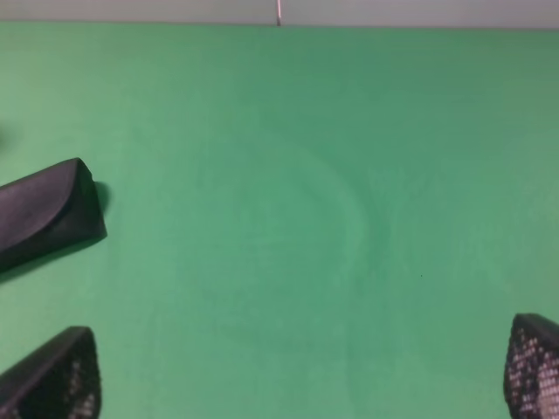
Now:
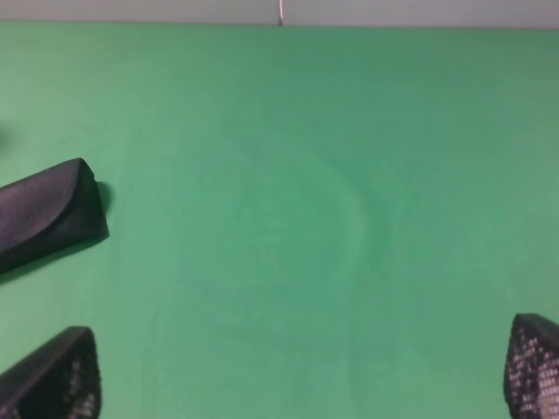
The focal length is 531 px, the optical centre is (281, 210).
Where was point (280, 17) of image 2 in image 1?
[278, 17]
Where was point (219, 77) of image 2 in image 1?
[218, 76]
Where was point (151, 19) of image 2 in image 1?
[149, 19]
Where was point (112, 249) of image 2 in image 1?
[109, 249]
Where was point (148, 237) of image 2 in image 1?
[146, 238]
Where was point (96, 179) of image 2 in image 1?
[94, 179]
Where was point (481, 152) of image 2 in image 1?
[480, 151]
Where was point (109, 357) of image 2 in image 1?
[107, 358]
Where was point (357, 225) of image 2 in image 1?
[356, 225]
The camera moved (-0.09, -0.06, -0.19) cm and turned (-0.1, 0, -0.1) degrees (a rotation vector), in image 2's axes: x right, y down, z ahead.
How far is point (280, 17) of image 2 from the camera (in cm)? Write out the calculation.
Same point in image 1: (278, 17)
Lens distortion: small
Corrected for the turn = (278, 17) rotated by (0.1, 0, 0.1) degrees = (278, 16)
Parallax in x = 278 − 280 = -2 px, too small to triangulate
Depth by eye ≈ 65.7 cm
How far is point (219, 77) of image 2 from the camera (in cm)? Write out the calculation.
Same point in image 1: (218, 76)
Lens distortion: small
Corrected for the turn = (218, 76) rotated by (0.1, 0, 0.1) degrees = (218, 75)
Parallax in y = 75 − 77 = -2 px, too small to triangulate
Depth by eye ≈ 59.9 cm
